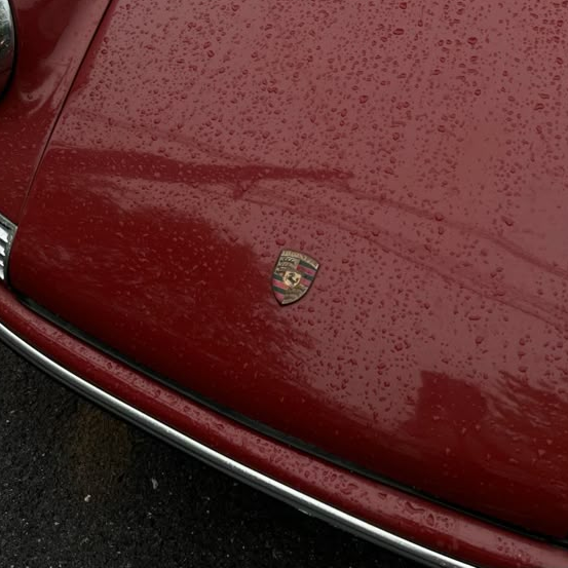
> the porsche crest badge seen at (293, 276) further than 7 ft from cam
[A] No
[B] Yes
A
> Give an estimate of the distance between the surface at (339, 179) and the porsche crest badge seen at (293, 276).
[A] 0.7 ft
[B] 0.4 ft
B
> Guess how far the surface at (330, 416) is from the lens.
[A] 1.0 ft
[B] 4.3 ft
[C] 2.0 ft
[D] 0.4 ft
B
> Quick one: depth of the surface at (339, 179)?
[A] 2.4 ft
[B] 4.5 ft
B
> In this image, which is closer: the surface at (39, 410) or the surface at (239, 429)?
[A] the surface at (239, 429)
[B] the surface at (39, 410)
A
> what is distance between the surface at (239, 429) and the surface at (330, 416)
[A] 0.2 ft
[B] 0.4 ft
B
